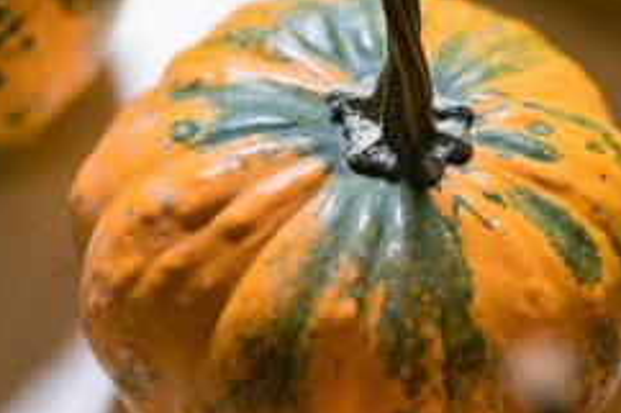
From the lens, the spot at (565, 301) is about 23.4 in away.
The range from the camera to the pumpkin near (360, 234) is 23.2 in.
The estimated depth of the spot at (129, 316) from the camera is 23.6 in.
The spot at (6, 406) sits 25.2 in from the camera.
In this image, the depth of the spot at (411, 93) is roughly 23.2 in.
